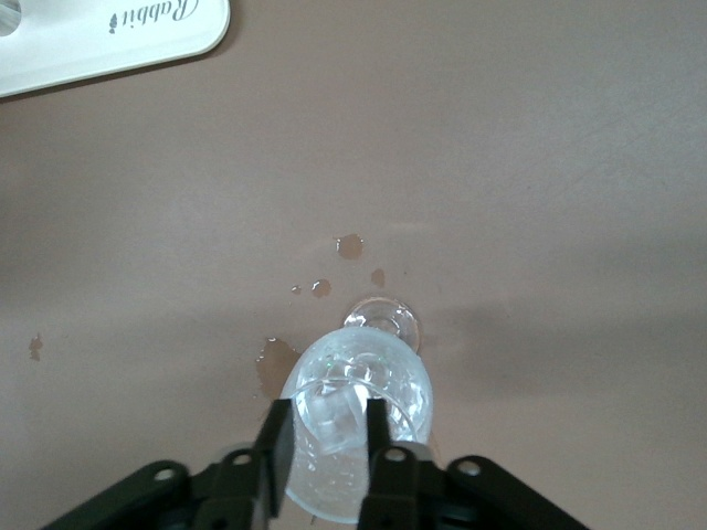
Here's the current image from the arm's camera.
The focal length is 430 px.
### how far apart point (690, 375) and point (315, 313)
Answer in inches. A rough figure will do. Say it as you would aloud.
Twelve inches.

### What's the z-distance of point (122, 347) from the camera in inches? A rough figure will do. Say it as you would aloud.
Sixteen inches.

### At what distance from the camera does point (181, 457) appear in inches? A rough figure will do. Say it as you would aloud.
Sixteen inches.

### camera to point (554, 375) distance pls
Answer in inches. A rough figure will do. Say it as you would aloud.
Fourteen inches.

